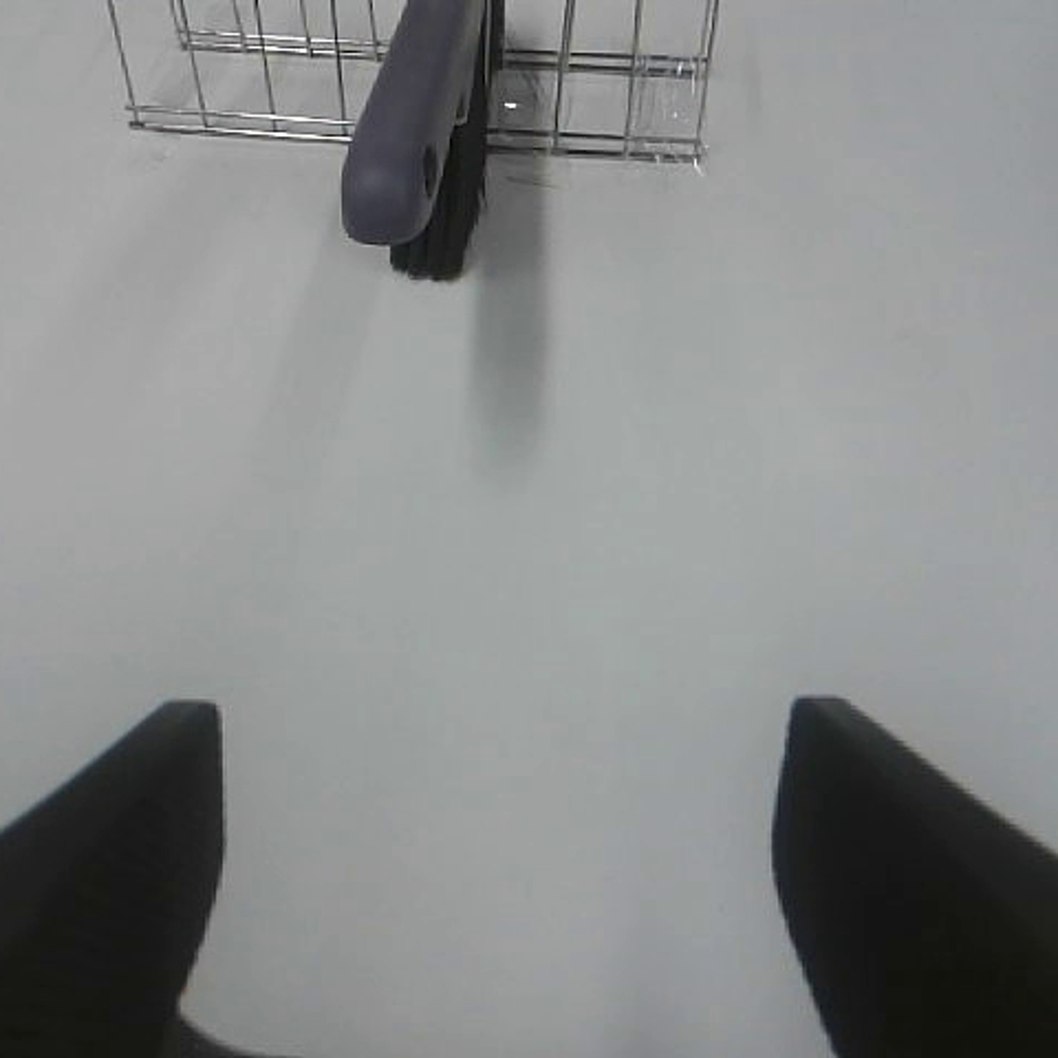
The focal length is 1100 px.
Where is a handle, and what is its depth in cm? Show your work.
Location: (393, 170)
Edges: (367, 102), (450, 130)
Apparent size = √((450 − 367)² + (130 − 102)²) = 88 px
True size ≈ 2.8 cm
Depth = focal length × true size ÷ apparent size = 1100 × 2.8 ÷ 88 = 35.0 cm
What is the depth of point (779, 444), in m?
0.450
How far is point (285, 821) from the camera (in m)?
0.349
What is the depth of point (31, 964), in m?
0.077
